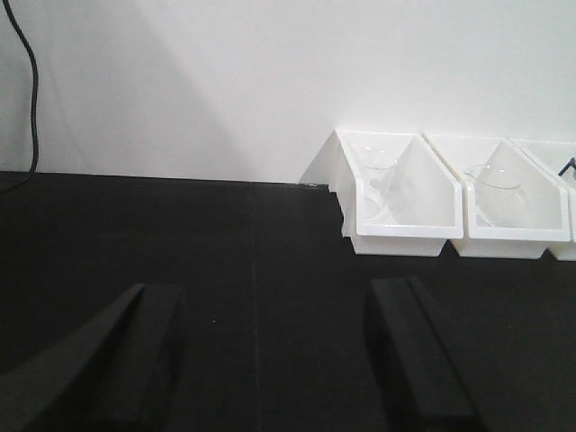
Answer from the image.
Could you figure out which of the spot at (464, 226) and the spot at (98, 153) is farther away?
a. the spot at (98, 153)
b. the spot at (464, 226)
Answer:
a.
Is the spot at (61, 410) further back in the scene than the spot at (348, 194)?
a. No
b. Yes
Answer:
a.
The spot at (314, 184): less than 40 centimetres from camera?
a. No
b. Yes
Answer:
a.
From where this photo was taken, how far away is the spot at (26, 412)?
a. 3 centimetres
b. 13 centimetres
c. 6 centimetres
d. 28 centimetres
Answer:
c.
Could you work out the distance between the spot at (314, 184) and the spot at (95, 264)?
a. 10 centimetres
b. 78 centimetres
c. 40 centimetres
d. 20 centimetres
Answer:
c.
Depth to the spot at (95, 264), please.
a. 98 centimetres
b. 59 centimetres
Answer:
b.
